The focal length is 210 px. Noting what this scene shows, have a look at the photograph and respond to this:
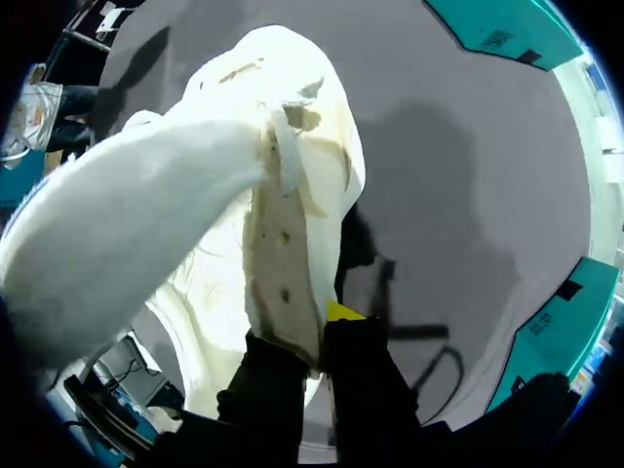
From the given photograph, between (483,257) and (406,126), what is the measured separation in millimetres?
155

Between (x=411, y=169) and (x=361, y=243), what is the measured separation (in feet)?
0.257

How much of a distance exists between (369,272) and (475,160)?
0.504 ft

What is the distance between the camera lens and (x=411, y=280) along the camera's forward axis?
173 mm

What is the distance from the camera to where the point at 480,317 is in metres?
0.170

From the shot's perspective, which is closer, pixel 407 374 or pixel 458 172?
pixel 458 172

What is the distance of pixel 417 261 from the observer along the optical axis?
0.558 ft

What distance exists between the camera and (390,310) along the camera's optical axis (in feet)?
0.585

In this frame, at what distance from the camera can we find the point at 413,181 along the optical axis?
162 mm

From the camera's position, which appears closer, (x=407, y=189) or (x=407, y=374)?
(x=407, y=189)

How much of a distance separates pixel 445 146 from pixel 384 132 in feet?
0.198

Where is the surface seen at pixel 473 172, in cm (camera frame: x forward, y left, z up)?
(15.4, -15.2, 5.0)

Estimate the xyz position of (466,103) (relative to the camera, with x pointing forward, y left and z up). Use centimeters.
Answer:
(14.4, -15.5, 12.4)

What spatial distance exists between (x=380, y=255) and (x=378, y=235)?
0.060 feet

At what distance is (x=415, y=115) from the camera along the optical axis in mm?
153

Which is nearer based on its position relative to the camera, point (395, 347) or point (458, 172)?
point (458, 172)

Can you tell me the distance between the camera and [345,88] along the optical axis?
0.156m

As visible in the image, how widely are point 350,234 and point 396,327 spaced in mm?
109

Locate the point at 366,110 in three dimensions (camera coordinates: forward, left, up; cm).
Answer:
(15.7, -4.3, 9.9)

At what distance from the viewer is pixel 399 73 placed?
148mm

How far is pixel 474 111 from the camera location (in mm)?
144
